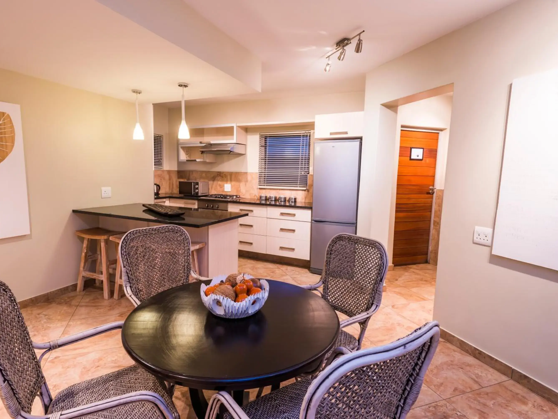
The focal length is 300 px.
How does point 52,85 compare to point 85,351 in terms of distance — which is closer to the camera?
point 85,351

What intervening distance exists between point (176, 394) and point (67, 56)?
8.32ft

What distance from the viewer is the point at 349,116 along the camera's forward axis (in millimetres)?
3751

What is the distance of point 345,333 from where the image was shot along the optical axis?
1.71 m

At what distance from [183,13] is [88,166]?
2129 millimetres

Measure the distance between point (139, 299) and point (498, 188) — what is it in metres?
2.47

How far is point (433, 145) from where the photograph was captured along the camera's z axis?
4.48 meters

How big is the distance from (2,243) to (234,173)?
3.32 metres

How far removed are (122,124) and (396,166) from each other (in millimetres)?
3653

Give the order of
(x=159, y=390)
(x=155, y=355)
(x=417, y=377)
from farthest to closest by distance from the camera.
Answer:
(x=159, y=390) > (x=155, y=355) > (x=417, y=377)

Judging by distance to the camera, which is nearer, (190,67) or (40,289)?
(190,67)

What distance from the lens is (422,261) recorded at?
474 centimetres

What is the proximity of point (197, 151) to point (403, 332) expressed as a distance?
14.3ft

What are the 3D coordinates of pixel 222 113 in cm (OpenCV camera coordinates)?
(-99, -165, 509)

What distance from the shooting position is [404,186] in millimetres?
4357

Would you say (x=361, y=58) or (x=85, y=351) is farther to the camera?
(x=361, y=58)

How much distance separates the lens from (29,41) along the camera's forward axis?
76.1 inches

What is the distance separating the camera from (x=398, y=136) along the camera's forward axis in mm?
4158

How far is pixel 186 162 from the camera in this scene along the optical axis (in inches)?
220

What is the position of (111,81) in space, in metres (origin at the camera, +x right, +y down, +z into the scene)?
(-1.61, -1.23, 2.79)

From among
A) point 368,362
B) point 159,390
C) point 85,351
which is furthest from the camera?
point 85,351

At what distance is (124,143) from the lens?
12.0 feet

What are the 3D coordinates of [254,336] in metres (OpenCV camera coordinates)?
(-0.10, 0.49, 1.14)
